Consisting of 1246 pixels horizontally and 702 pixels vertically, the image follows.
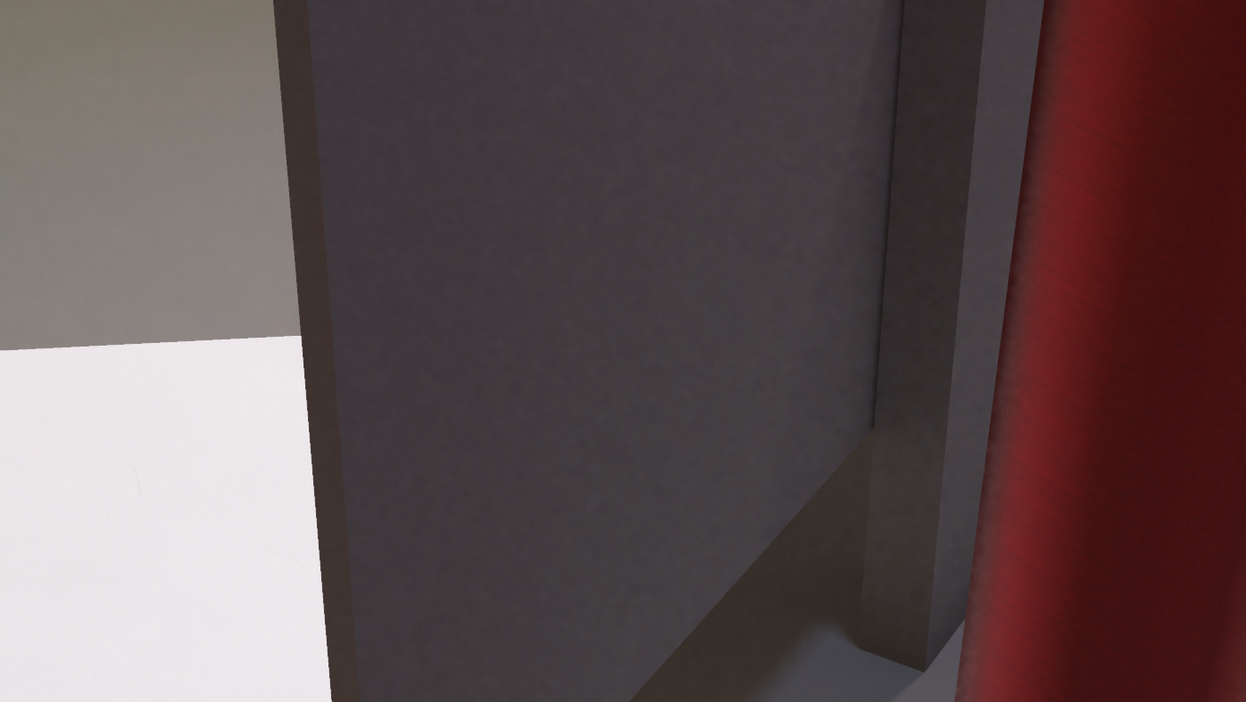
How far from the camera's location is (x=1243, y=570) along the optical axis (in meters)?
0.306

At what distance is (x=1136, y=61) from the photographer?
26.9cm

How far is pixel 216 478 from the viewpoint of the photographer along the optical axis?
3.011ft

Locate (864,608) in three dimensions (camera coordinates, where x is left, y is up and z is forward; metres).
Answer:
(-0.082, -0.087, 0.807)

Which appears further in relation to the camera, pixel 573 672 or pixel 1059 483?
pixel 573 672

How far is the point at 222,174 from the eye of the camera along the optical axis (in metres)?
2.706

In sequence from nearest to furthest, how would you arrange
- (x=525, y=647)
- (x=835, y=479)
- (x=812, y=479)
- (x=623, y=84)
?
(x=623, y=84)
(x=525, y=647)
(x=812, y=479)
(x=835, y=479)

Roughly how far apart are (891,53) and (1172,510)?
16.14 inches

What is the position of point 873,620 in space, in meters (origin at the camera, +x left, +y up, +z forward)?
(-0.085, -0.091, 0.808)

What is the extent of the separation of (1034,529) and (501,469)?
25.7 centimetres

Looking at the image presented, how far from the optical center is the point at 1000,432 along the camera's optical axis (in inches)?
12.36

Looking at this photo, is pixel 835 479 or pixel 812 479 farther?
pixel 835 479

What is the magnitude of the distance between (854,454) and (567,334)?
14.49 inches

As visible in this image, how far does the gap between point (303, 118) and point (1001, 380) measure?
0.183 metres

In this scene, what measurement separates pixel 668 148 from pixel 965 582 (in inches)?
11.37

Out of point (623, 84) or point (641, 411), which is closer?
point (623, 84)

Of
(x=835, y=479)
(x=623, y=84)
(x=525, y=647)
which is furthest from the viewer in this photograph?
(x=835, y=479)

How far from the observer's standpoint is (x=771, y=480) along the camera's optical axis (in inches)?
27.80

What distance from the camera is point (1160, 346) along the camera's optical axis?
28.6cm

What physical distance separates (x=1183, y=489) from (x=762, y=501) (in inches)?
16.13

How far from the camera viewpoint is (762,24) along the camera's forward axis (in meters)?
0.611

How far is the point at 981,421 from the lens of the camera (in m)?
0.783

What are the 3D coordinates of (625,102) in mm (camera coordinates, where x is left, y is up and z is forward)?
(-1, 58, 557)
